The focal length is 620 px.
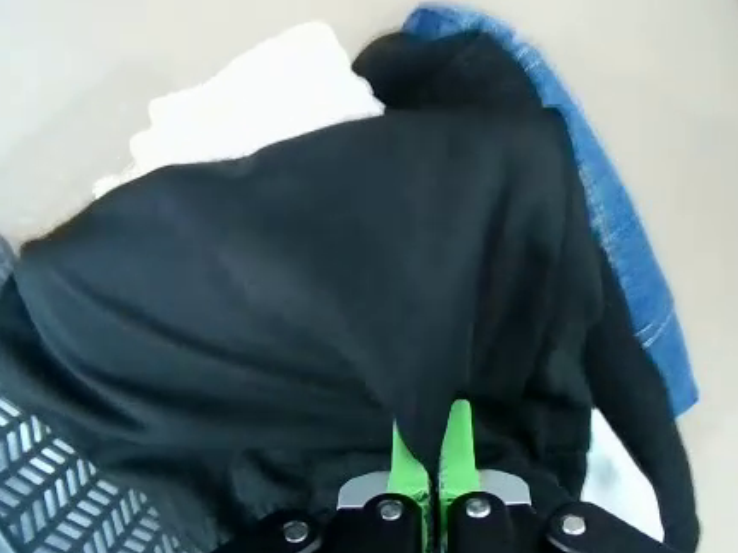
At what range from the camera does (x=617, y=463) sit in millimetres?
189

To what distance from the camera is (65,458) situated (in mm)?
303

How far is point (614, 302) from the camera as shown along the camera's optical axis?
0.19m

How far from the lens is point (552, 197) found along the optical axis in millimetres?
141

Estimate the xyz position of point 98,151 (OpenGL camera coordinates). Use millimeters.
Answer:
(-149, 67, -313)

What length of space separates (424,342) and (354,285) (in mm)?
20

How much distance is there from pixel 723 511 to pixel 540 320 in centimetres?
27.9

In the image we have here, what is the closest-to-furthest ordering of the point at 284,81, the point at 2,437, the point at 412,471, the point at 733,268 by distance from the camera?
the point at 412,471 < the point at 284,81 < the point at 2,437 < the point at 733,268

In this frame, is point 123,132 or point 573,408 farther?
point 123,132

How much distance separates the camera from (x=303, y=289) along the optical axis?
139 mm

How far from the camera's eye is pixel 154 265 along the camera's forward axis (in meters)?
0.16

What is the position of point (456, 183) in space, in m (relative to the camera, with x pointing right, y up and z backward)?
(0.020, 0.021, -0.136)

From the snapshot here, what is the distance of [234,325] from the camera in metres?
0.15

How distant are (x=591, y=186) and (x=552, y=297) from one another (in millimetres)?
93

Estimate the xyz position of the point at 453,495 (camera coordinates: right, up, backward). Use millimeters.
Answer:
(16, -42, -113)

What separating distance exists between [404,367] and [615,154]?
20.3 centimetres

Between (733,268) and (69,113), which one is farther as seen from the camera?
(69,113)

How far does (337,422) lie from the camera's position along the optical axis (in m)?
0.16

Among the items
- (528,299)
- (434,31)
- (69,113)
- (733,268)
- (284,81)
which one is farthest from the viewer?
(69,113)

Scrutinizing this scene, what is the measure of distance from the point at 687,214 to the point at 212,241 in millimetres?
242

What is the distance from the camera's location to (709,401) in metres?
0.30

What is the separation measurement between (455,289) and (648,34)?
213 mm

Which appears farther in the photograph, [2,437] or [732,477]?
[732,477]
